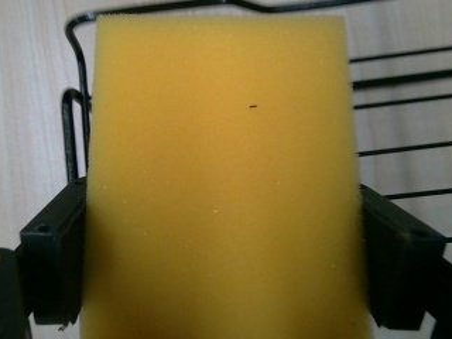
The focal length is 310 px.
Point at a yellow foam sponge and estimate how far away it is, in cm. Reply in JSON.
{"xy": [223, 243], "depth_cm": 6.5}
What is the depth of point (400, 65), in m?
0.15
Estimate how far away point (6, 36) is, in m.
0.16
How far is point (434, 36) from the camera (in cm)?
15.1
